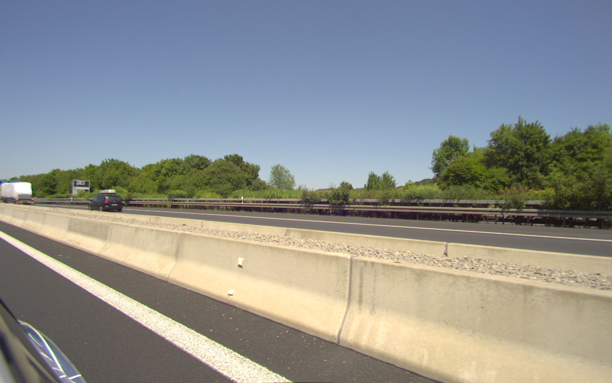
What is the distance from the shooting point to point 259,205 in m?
27.0

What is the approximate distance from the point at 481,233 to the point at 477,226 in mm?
2766

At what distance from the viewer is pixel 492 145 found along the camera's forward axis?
39.6 m

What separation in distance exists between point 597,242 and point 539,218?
7.34 m

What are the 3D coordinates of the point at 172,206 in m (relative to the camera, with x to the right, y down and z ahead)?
(-15.19, 1.85, 37.63)

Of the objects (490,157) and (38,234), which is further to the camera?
(490,157)

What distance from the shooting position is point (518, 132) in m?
38.6

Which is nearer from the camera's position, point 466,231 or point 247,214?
point 466,231

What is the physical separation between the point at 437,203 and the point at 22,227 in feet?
66.7

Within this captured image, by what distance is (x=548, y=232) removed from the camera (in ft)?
39.2

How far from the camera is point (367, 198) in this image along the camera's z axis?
68.4 ft

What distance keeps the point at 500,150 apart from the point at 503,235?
3202 cm

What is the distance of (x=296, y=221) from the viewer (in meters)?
17.8

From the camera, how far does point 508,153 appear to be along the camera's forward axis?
36916 millimetres

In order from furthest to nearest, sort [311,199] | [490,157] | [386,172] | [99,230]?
[386,172] → [490,157] → [311,199] → [99,230]

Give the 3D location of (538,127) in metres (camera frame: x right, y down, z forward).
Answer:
(27.62, -7.14, 36.98)

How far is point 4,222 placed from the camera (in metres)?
17.1

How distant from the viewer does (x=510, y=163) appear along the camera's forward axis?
3609 cm

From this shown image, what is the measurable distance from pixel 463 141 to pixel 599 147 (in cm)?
1691

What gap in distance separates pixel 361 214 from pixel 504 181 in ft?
77.1

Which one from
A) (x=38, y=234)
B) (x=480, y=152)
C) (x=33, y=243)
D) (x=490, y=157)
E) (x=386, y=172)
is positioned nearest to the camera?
(x=33, y=243)

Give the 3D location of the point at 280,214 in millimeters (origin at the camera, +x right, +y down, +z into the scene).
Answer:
(-1681, 1820, 25407)
